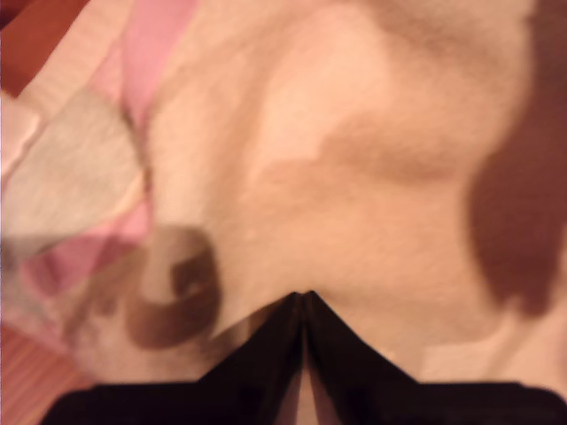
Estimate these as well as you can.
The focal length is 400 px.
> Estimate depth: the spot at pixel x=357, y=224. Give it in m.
0.132m.
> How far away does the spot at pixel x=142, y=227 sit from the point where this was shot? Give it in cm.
12.2cm.
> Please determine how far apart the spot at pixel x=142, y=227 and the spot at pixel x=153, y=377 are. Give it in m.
0.046m.
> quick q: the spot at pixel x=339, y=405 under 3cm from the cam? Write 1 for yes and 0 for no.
0
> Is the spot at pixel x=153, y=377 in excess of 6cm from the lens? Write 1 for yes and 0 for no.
1
